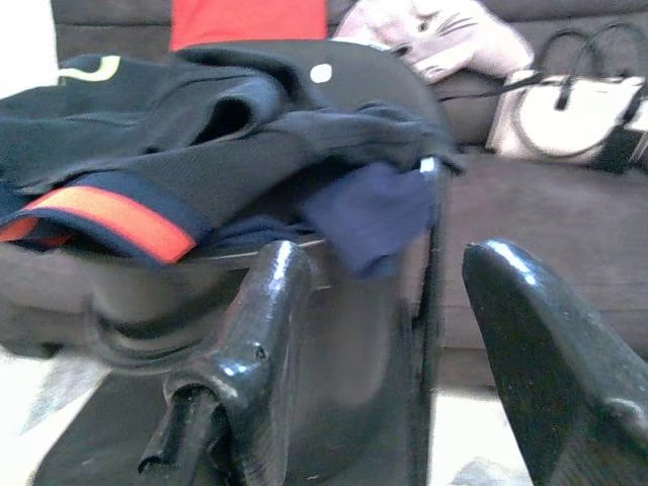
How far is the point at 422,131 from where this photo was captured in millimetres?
302

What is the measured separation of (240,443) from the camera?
0.200 feet

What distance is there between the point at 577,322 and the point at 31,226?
7.74 inches

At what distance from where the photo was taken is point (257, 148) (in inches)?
8.21

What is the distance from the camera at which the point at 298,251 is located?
99 mm

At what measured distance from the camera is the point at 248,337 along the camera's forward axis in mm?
65

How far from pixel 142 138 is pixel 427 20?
0.83m

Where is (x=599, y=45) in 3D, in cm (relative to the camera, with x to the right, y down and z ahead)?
(64.0, -44.8, 96.1)

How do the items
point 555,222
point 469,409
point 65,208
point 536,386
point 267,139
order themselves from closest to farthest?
1. point 536,386
2. point 65,208
3. point 267,139
4. point 555,222
5. point 469,409

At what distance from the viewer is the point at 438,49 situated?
0.92m

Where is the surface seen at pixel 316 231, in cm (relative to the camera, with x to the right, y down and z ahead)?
(-0.4, -0.4, 22.0)

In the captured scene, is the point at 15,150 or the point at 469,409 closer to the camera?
the point at 15,150

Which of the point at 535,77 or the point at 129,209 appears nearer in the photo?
the point at 129,209

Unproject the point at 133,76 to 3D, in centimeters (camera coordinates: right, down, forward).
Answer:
(-15.1, -12.9, 32.9)

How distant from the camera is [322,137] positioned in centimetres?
23.0

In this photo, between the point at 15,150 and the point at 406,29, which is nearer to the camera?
the point at 15,150

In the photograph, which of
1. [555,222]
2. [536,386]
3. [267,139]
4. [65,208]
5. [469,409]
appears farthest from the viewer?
[469,409]

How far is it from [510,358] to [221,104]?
6.81 inches

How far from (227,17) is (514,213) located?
0.76 meters

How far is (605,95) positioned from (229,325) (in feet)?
3.27

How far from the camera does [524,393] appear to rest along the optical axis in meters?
0.08

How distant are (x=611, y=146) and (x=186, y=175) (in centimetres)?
95.4

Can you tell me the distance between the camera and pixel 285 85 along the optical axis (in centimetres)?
27.5
